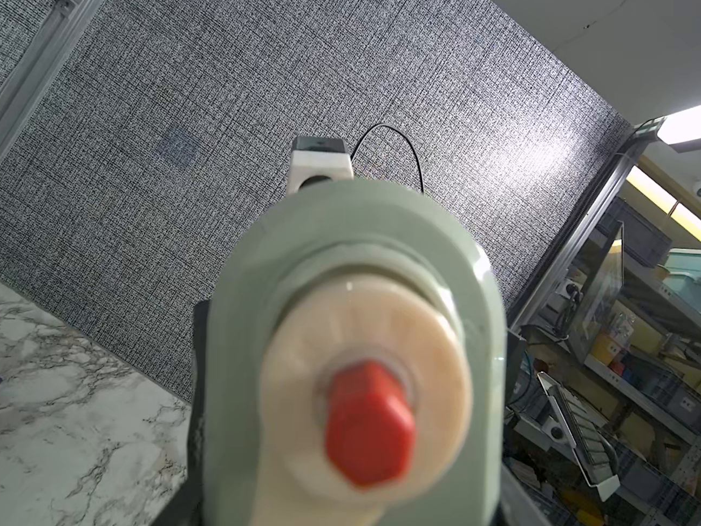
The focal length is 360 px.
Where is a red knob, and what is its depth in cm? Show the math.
Pixel: (367, 424)
Edge pixels: (327, 420), (415, 428)
Size in pixels = sqrt((415 - 327)^2 + (428 - 420)^2) = 88 px
True size ≈ 1.3 cm
Distance from the camera = focal length * true size / size in pixels = 360 * 1.3 / 88 = 5.3 cm
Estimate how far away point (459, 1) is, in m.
0.691
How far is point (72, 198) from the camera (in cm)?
67.0
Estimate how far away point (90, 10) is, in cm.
64.5
